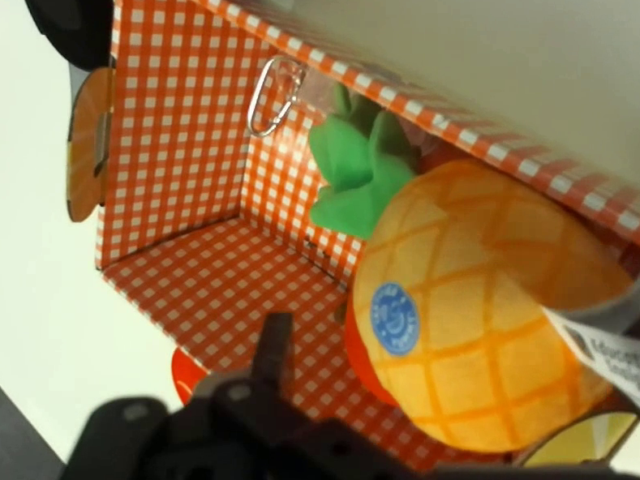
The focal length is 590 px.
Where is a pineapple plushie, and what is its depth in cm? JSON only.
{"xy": [487, 311], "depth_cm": 15.8}
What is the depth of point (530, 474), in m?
0.095
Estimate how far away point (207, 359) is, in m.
0.303
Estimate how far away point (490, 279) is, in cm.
15.9
